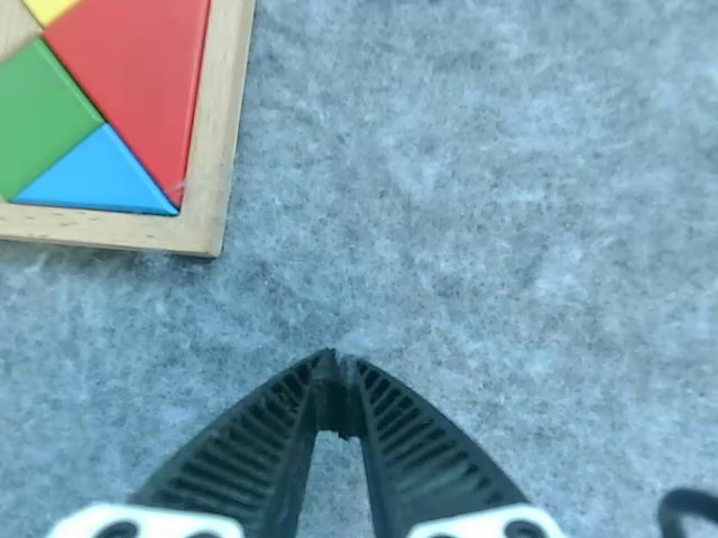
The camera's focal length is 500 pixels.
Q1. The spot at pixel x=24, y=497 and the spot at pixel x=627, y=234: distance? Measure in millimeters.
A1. approximately 176 mm

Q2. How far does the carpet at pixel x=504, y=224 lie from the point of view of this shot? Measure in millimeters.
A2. approximately 136 mm

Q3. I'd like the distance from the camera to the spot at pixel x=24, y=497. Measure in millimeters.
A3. approximately 136 mm

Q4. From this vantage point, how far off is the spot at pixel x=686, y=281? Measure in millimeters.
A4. approximately 131 mm

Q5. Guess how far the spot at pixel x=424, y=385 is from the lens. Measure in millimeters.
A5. approximately 133 mm

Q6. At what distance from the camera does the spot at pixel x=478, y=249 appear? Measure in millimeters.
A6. approximately 136 mm

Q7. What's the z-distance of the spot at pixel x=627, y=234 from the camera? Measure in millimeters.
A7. approximately 133 mm

